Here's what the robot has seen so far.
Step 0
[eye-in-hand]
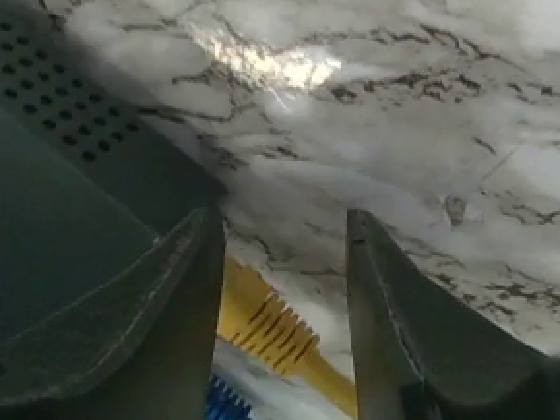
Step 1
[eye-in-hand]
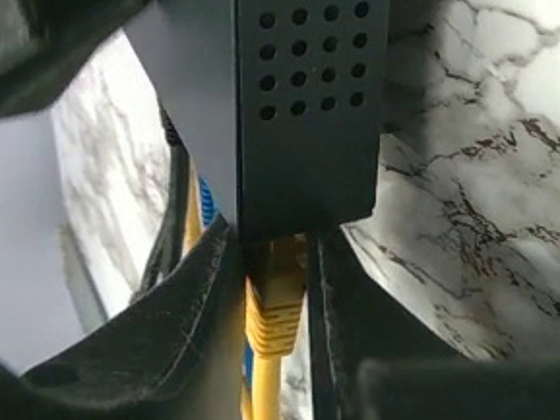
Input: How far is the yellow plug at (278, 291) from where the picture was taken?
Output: 5.8in
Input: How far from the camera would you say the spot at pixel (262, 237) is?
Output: 5.0in
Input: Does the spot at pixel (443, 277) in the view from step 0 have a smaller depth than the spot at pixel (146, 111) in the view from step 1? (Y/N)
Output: Y
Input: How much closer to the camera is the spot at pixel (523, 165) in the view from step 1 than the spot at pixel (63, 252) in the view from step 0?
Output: 1.7in
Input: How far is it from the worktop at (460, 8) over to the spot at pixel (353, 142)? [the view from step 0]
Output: 1.4in
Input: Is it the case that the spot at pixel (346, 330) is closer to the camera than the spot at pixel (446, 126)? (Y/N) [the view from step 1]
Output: Y
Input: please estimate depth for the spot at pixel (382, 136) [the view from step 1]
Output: 6.0in
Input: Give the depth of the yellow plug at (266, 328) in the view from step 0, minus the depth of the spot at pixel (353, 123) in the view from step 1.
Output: 1.9in
